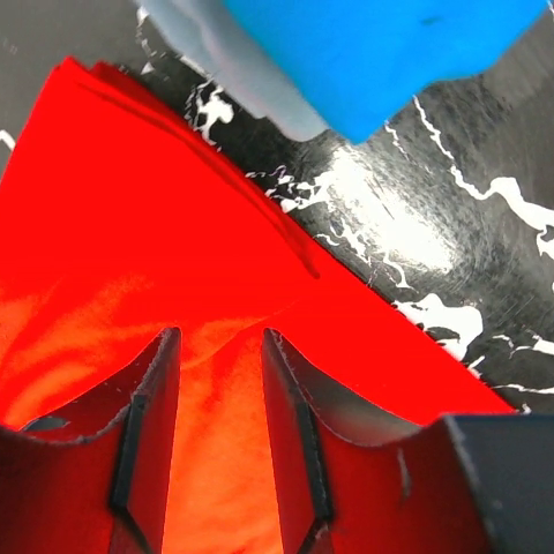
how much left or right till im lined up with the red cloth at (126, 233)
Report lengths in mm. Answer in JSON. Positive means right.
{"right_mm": -39}

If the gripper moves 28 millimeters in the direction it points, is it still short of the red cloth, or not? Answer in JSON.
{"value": true}

